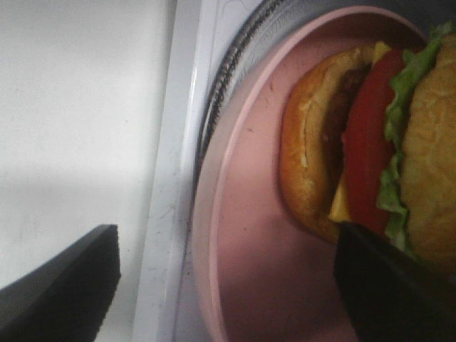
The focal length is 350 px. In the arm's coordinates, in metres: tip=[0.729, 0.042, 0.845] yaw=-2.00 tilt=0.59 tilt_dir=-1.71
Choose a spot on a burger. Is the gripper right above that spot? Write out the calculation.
Burger: at (370, 142)
Going straight down, the gripper lands at: (200, 230)
Gap right in the image ~ 0.053 m
Gap up in the image ~ 0.034 m
Image right, in the arm's axes = (cos(yaw), sin(yaw)) = (cos(-2.00), sin(-2.00)) = (-0.416, -0.909)
Image up, in the arm's axes = (-sin(yaw), cos(yaw)) = (0.909, -0.416)
Move = gap right * image right + gap up * image up = 0.053 * (-0.416, -0.909) + 0.034 * (0.909, -0.416) = (0.009, -0.062) m
Target = tip + move = (0.729, 0.042) + (0.009, -0.062) = (0.738, -0.020) m
Distance to move = sqrt(0.009**2 + (-0.062)**2) = 0.063 m
Lined up (within 0.02 m)? 0.063 >= 0.02, so no
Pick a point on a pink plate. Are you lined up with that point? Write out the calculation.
Pink plate: at (249, 236)
Going straight down, the gripper lands at: (200, 230)
Gap right in the image ~ 0.037 m
Gap up in the image ~ -0.017 m
Image right, in the arm's axes = (cos(yaw), sin(yaw)) = (cos(-2.00), sin(-2.00)) = (-0.416, -0.909)
Image up, in the arm's axes = (-sin(yaw), cos(yaw)) = (0.909, -0.416)
Move = gap right * image right + gap up * image up = 0.037 * (-0.416, -0.909) + (-0.017) * (0.909, -0.416) = (-0.031, -0.027) m
Target = tip + move = (0.729, 0.042) + (-0.031, -0.027) = (0.698, 0.015) m
Distance to move = sqrt((-0.031)**2 + (-0.027)**2) = 0.041 m
Lined up (within 0.02 m)? 0.041 >= 0.02, so no
